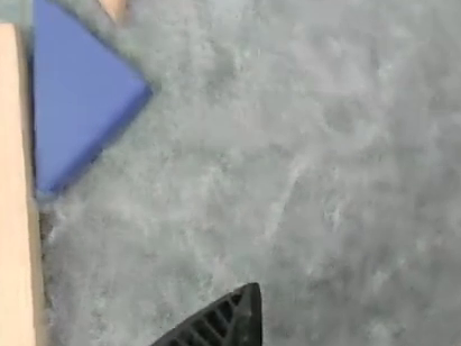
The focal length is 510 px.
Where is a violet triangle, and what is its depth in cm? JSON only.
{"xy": [80, 90], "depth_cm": 15.6}
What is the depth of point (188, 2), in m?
0.173
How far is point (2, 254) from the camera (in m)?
0.144
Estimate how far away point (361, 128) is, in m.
0.170
